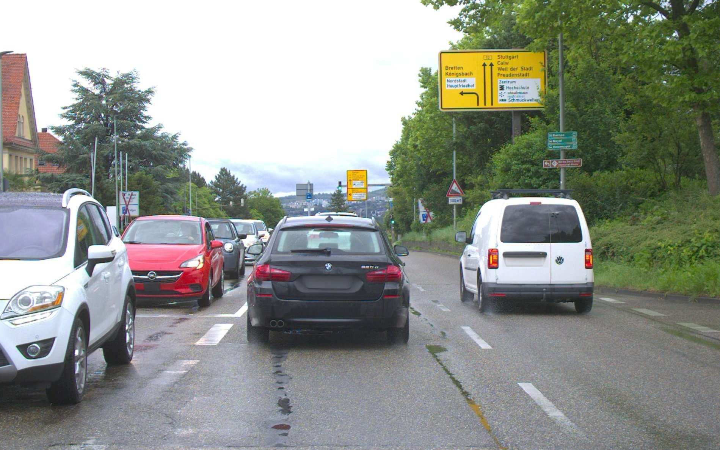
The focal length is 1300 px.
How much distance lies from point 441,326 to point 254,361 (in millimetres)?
4829

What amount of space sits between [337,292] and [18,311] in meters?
4.73

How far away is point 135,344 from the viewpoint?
41.4 feet

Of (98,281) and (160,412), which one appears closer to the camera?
(160,412)

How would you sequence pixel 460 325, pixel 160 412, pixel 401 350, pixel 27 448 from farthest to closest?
pixel 460 325
pixel 401 350
pixel 160 412
pixel 27 448

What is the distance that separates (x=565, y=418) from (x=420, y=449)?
170cm

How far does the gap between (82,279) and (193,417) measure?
1632 millimetres

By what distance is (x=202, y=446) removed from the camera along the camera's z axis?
850 cm

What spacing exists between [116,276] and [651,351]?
6.07 metres

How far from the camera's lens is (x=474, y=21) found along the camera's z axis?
31.4m

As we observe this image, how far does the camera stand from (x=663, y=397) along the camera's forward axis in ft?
35.3

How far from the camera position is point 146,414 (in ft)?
31.7

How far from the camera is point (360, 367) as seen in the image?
12.6 meters

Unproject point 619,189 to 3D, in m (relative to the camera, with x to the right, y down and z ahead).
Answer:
(6.72, -0.91, 33.68)

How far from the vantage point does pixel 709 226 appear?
84.4 feet

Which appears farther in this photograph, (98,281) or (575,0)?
(575,0)

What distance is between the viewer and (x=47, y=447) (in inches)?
329

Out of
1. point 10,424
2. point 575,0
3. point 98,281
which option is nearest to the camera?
point 10,424

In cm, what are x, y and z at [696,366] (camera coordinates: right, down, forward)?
(334, 139, 1290)

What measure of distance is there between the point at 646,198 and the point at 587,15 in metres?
4.83

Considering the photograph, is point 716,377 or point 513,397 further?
point 716,377

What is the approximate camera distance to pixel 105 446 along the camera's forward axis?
834cm

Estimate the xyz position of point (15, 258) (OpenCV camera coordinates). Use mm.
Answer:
(-3253, 318, 12268)
